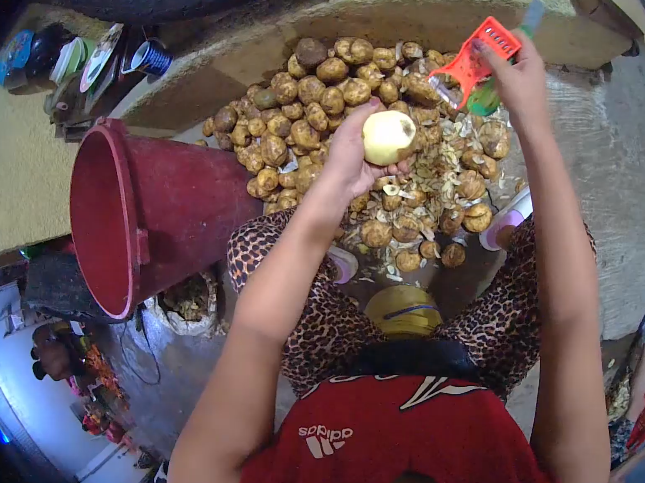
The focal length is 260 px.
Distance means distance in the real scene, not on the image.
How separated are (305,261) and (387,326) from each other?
0.287 metres

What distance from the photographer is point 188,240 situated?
1.707ft

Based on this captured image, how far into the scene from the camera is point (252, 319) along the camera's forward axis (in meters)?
0.286

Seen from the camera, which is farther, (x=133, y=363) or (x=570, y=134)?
(x=133, y=363)

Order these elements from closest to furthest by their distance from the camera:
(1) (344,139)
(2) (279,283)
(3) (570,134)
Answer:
(1) (344,139), (2) (279,283), (3) (570,134)

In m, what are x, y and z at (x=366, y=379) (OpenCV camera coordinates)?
(0.047, 0.158, 0.260)

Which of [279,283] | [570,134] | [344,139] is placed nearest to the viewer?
[344,139]

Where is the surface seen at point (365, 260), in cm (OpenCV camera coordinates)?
(12.8, 5.7, 76.9)

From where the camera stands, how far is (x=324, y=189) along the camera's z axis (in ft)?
0.898

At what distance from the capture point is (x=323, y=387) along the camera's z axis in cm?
25.2

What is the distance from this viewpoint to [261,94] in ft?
1.962

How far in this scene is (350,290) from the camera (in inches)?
31.88

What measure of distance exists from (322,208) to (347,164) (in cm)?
5.6

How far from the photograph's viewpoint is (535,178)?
18.8 cm

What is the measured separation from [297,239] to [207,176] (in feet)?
1.315

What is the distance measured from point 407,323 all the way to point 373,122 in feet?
1.322

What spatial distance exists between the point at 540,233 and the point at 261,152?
64.2 centimetres

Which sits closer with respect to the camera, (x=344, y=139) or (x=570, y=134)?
(x=344, y=139)

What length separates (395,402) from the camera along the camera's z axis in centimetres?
21.6

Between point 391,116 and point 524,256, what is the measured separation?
0.870ft

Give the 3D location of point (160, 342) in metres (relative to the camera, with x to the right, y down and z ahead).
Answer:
(-0.933, 0.568, 1.166)

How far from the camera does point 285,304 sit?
0.999 feet
